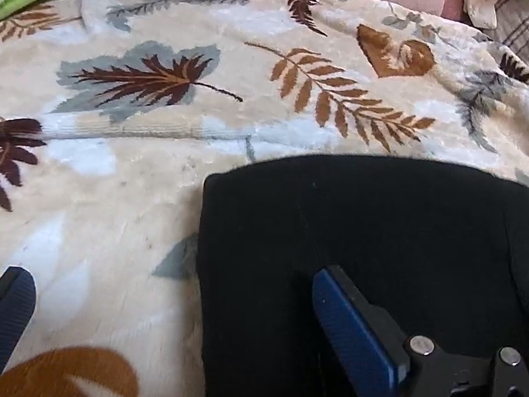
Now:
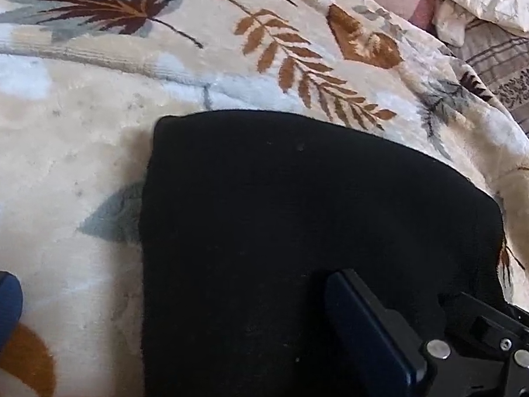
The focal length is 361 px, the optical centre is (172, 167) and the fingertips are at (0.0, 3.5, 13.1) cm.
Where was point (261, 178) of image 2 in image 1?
[294, 212]
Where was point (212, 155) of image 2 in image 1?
[252, 200]
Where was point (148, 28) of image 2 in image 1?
[192, 92]
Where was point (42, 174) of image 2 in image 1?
[118, 235]
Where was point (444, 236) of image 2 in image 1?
[468, 233]
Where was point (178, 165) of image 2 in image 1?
[225, 213]
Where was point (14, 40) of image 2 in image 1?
[78, 127]
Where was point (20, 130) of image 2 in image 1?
[95, 201]
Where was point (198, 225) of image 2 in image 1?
[244, 259]
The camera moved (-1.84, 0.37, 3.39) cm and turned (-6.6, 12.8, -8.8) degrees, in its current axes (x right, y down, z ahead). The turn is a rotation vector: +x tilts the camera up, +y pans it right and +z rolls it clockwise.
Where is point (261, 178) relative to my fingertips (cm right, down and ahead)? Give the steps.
Match in image 1: (294, 212)
Lens distortion: small
With the camera's turn undone = (294, 212) rotated by (6.6, -12.8, 8.8) degrees = (204, 180)
Shift in x = 204 − 261 = -57 px
Pixels from centre = 204 − 172 = 32 px
Depth = (focal length × move right − pixels from centre × move ahead) / shift = (361 × (-1.84) − 32 × 3.39) / (-57) = (-664.24 − 108.48) / (-57) = -772.72 / (-57) = 13.6 cm
Right of the camera = (x − centre x) × depth / focal length = (261 − 172) × 13.6 / 361 = 3.4 cm
Down from the camera = (y − centre y) × depth / focal length = (178 − 167) × 13.6 / 361 = 0.4 cm
From the fingertips = (right, down, depth) − fingertips = (3.4, 0.4, 13.6) − (0.0, 3.5, 13.1) = (3.4, -3.1, 0.5) cm
Would closing now pinch that exact spot? no
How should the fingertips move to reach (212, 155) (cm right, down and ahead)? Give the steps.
Match in image 1: (252, 200)
Lens distortion: small
With the camera's turn undone = (252, 200) rotated by (6.6, -12.8, 8.8) degrees = (167, 163)
Shift in x = 167 − 212 = -45 px
Pixels from centre = 167 − 172 = -5 px
Depth = (focal length × move right − pixels from centre × move ahead) / shift = (361 × (-1.84) − (-5) × 3.39) / (-45) = (-664.24 − (-16.95)) / (-45) = -647.29 / (-45) = 14.4 cm
Right of the camera = (x − centre x) × depth / focal length = (212 − 172) × 14.4 / 361 = 1.6 cm
Down from the camera = (y − centre y) × depth / focal length = (155 − 167) × 14.4 / 361 = -0.5 cm
From the fingertips = (right, down, depth) − fingertips = (1.6, -0.5, 14.4) − (0.0, 3.5, 13.1) = (1.6, -4.0, 1.3) cm
Would closing now pinch that exact spot? no
